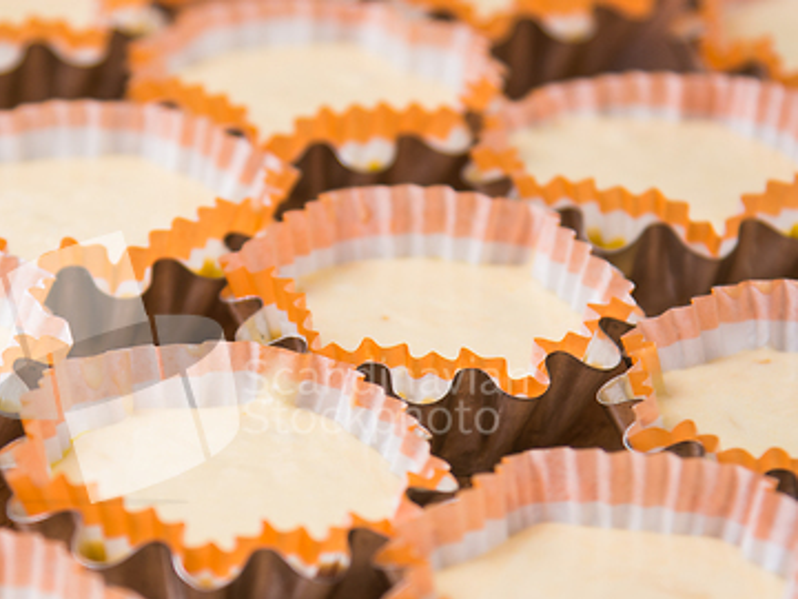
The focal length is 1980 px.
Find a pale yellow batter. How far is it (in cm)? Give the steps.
Pixel: (610, 591)
Edges: (437, 586), (783, 591)
Apparent size = sqrt((783 - 437)^2 + (591 - 586)^2) = 346 px
Physical size ≈ 5.2 cm
Depth = focal length * physical size / apparent size = 1980 * 5.2 / 346 = 29.8 cm
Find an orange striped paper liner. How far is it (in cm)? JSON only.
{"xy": [240, 364], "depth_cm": 33.3}
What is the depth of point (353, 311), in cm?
35.8
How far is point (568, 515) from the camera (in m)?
0.31
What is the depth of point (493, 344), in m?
0.35
